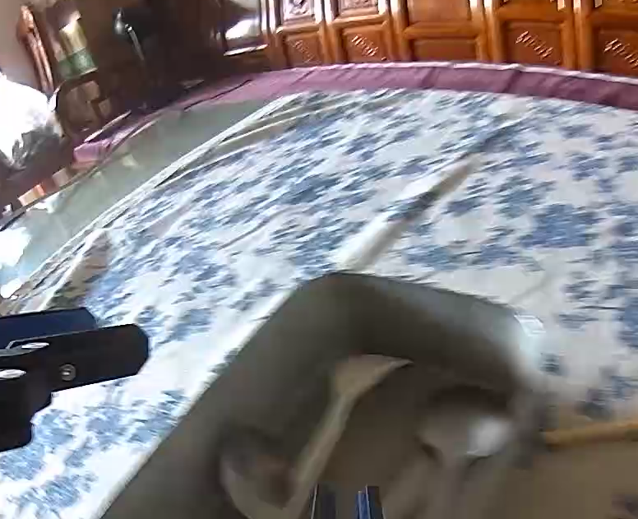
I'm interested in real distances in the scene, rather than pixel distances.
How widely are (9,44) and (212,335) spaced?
2036mm

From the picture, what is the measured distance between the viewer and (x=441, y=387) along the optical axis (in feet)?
0.77

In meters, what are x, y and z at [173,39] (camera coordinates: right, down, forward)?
(-0.548, -0.864, 1.755)

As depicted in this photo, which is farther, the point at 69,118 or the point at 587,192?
the point at 69,118

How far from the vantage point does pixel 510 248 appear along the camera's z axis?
1.051ft

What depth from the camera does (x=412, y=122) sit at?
0.55 m

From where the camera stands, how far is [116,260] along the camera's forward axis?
1.530 ft

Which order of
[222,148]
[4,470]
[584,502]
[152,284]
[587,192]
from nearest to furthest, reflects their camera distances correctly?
[584,502] → [4,470] → [587,192] → [152,284] → [222,148]

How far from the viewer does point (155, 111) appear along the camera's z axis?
5.021 feet

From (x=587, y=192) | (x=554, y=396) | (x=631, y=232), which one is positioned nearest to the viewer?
(x=554, y=396)

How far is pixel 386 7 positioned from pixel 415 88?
0.40 meters

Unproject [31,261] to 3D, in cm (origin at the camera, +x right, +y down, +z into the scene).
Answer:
(-34.9, -1.6, 55.1)

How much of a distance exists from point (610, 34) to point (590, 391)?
1083mm

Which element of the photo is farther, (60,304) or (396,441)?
(60,304)

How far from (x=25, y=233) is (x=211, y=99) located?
933mm

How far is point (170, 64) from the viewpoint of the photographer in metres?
1.73

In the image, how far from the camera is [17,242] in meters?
0.64

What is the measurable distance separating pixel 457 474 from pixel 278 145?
47.5 centimetres

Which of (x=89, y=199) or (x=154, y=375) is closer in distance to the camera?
(x=154, y=375)

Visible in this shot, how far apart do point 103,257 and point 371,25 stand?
1.14 m

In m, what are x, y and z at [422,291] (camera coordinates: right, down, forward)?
(0.047, 0.014, 0.226)

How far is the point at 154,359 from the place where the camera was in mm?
321

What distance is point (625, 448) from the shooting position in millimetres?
183
